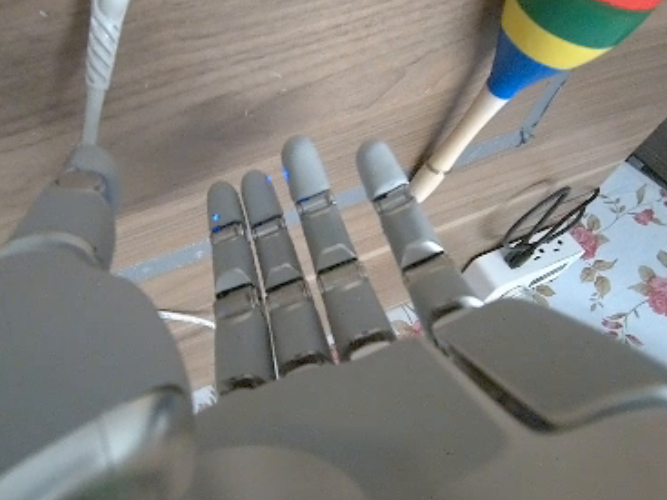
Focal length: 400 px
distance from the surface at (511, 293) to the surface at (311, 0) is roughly 47.9 cm
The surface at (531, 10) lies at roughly 21.1 cm from the camera.
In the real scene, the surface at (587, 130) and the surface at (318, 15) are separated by 32.6 cm, point to point.
